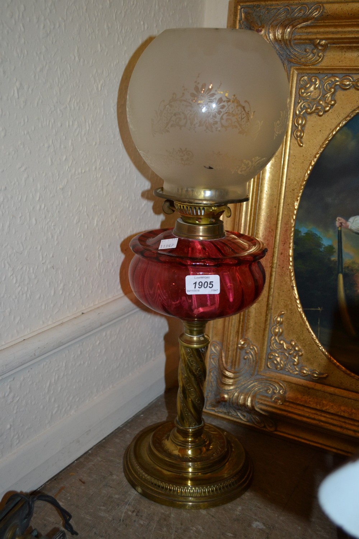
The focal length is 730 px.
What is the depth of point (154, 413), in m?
1.056
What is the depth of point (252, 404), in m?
0.999
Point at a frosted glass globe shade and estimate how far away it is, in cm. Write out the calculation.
Pixel: (208, 110)
Endpoints: (199, 198), (215, 30)
Span in pixels = √((215 − 199)² + (198 − 30)²) = 169 px
Actual span ≈ 17.2 cm
Distance = focal length × actual span ÷ span in pixels = 730 × 17.2 ÷ 169 = 74.3 cm
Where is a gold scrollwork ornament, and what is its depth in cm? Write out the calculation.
Pixel: (241, 387)
Endpoints: (211, 345), (273, 430)
Span in pixels = √((273 − 211)² + (430 − 345)²) = 105 px
Actual span ≈ 14.5 cm
Distance = focal length × actual span ÷ span in pixels = 730 × 14.5 ÷ 105 = 100.8 cm
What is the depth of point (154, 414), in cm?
105.2
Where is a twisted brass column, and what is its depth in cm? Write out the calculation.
Pixel: (188, 443)
Endpoints: (186, 506), (191, 322)
Span in pixels = √((191 − 186)² + (506 − 322)²) = 184 px
Actual span ≈ 22.6 cm
Distance = focal length × actual span ÷ span in pixels = 730 × 22.6 ÷ 184 = 89.7 cm
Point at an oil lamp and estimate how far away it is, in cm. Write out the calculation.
Pixel: (201, 261)
Endpoints: (185, 504), (211, 28)
Span in pixels = √((211 − 185)² + (504 − 28)²) = 477 px
Actual span ≈ 52.1 cm
Distance = focal length × actual span ÷ span in pixels = 730 × 52.1 ÷ 477 = 79.7 cm
